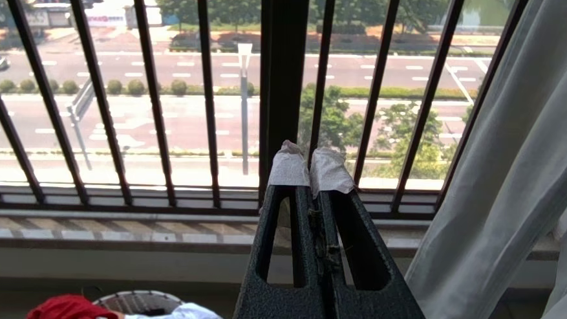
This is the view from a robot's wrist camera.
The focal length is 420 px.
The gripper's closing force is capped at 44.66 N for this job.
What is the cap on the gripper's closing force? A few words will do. 44.66 N
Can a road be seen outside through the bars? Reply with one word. Yes
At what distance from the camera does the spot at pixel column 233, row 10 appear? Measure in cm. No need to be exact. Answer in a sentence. The camera is 90 cm from the spot at pixel column 233, row 10.
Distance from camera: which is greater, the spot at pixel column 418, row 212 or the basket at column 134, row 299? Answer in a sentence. The more distant is the spot at pixel column 418, row 212.
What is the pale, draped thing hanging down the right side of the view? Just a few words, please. A curtain
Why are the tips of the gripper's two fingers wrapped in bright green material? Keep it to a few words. They're whitish, not bright green
